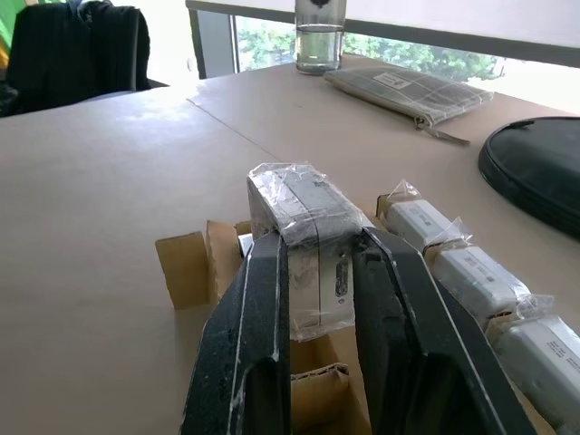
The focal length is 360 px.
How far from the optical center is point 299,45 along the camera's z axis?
0.578m

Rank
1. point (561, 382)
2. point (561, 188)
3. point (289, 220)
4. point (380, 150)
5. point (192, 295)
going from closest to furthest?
point (289, 220), point (561, 382), point (192, 295), point (561, 188), point (380, 150)

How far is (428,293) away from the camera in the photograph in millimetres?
65

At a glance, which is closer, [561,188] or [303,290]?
[303,290]

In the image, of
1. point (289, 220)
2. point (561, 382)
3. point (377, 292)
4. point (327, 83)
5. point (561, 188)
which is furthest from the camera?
point (327, 83)

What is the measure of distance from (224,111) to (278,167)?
0.359 meters

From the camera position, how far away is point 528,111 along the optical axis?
1.491 ft

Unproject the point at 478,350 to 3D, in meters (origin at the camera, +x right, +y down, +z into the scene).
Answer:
(0.032, 0.022, 0.058)

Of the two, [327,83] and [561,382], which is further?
[327,83]

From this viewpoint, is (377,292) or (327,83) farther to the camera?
(327,83)

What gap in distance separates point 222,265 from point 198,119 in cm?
31.5

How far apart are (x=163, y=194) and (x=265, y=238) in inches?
9.44

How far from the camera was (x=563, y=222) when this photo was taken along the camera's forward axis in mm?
248

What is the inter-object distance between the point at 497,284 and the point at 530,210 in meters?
0.146

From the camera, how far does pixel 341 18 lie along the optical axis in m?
0.578

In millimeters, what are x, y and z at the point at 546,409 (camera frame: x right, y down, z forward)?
(95, 70, 129)

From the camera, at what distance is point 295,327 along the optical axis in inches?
4.40

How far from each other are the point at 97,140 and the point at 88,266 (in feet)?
0.726

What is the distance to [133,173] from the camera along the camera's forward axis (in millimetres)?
342

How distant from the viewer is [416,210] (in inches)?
8.30

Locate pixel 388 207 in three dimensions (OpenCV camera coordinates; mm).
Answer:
(63, -5, 220)

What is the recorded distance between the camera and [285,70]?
641 mm

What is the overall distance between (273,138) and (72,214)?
0.212 m
